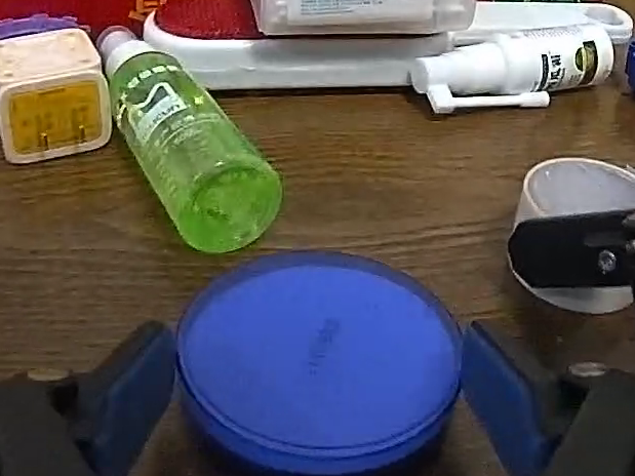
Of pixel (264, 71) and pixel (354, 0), pixel (264, 71) is lower.
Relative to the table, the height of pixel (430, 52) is 2.0 centimeters.
